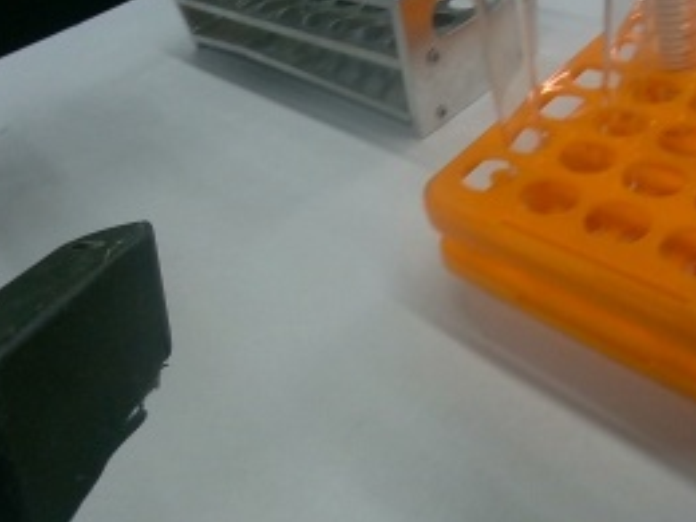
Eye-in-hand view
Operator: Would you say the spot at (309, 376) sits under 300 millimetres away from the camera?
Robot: Yes.
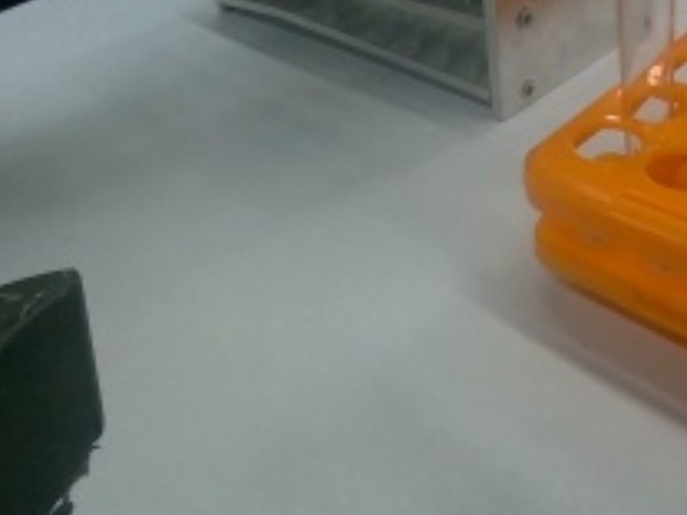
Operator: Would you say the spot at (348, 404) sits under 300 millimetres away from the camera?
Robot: Yes.
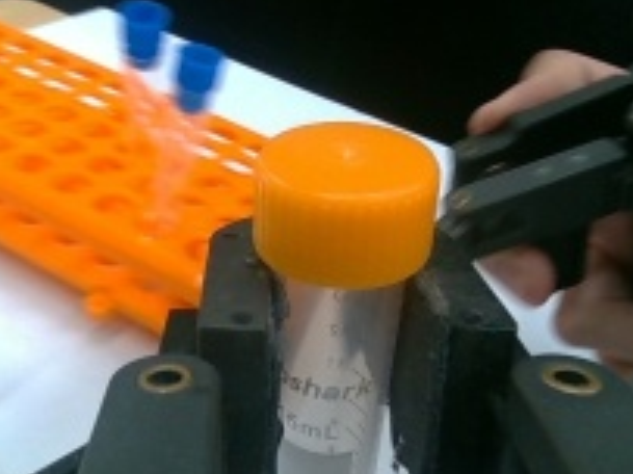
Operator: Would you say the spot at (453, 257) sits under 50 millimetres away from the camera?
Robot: No.
